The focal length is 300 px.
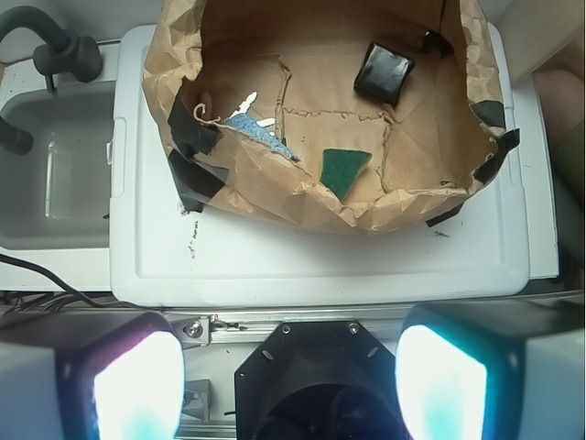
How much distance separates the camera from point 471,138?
0.259 meters

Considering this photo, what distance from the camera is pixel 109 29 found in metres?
0.320

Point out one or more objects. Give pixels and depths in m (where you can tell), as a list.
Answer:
- paper basin [275, 189]
- black box [385, 71]: 0.275 m
- grey bin [55, 170]: 0.322 m
- green sponge [344, 170]: 0.271 m

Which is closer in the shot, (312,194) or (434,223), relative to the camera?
(312,194)

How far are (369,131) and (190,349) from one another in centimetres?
27.4

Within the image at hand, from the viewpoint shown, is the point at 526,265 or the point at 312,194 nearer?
the point at 312,194

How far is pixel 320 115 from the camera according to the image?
0.301m

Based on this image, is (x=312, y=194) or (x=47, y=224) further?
(x=47, y=224)

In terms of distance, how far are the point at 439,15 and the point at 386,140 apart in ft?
0.368

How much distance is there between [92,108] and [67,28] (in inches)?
3.72

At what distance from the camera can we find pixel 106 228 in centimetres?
30.9

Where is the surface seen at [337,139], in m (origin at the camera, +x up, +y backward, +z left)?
(0.084, -0.299, -0.059)

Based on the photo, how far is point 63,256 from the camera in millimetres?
300

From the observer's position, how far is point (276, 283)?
11.26 inches

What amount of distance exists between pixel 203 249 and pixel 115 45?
0.257 metres

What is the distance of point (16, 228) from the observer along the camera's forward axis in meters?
0.309

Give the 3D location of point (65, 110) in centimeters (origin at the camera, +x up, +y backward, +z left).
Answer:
(12.9, -32.5, 24.1)

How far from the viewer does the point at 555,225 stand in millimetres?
284
